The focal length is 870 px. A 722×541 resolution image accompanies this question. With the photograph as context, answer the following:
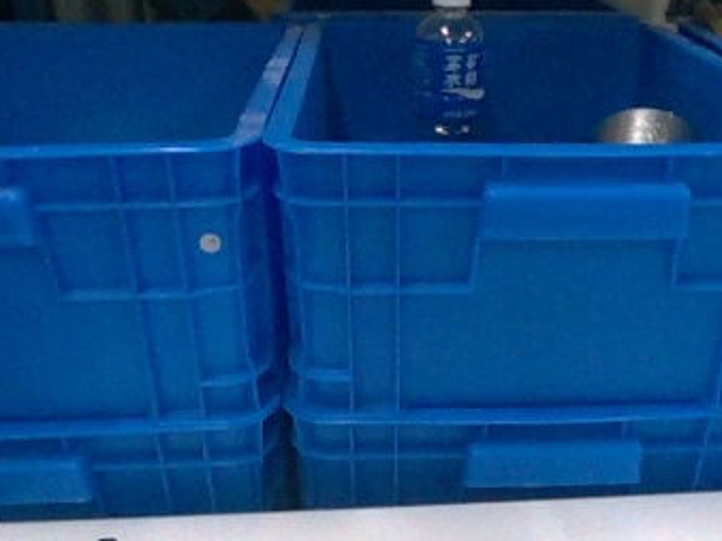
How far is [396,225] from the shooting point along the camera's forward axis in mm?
441

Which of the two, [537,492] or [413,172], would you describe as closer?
[413,172]

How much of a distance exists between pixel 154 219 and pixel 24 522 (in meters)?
0.213

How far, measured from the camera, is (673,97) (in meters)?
0.732

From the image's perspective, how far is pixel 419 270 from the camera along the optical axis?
1.498 feet

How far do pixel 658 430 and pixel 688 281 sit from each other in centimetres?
10.0

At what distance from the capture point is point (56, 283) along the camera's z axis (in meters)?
0.449

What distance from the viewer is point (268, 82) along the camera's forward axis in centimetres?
56.0

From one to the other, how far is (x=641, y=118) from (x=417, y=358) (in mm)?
296

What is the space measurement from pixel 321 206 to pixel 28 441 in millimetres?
217

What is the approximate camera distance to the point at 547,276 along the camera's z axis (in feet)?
1.505

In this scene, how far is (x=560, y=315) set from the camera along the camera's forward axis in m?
0.469

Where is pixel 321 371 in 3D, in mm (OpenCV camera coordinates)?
(-21, 57, 485)

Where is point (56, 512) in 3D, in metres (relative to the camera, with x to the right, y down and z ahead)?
(-0.180, 0.144, 0.512)

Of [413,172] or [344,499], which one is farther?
[344,499]

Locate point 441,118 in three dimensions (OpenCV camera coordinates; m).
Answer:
(0.070, -0.129, 0.762)

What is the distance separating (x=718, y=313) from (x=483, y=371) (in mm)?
135

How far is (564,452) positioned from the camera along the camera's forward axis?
49.4 centimetres

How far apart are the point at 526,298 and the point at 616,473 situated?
0.418 feet

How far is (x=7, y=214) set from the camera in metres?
0.425
